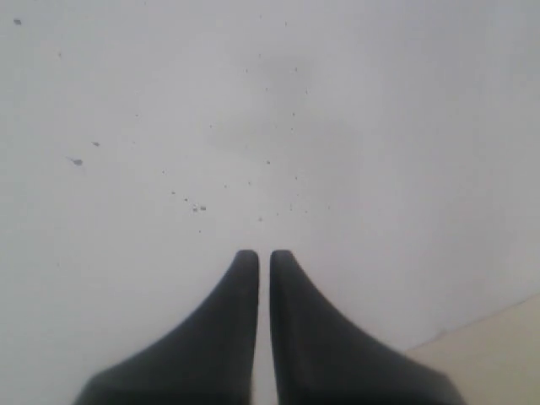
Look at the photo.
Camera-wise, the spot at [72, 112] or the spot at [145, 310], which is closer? The spot at [72, 112]
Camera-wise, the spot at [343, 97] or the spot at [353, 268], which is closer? The spot at [343, 97]
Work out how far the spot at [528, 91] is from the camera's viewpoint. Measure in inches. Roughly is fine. 21 in
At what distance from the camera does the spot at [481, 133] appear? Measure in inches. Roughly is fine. 21 in
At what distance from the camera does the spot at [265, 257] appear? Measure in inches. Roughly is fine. 20 in
